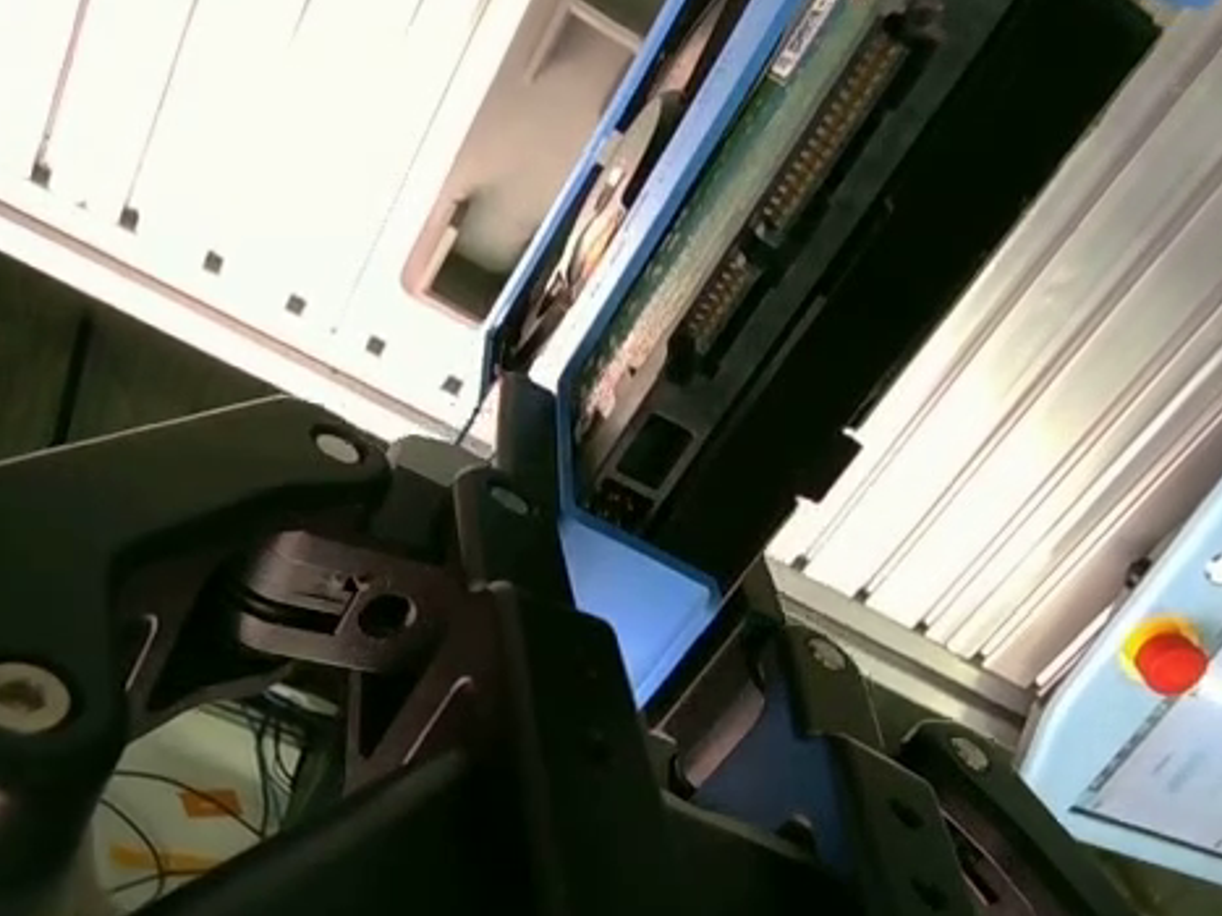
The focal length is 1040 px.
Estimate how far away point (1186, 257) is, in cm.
44.5
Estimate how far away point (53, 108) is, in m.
0.430
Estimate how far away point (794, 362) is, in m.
0.125
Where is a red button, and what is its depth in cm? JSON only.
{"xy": [1170, 660], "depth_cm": 48.4}
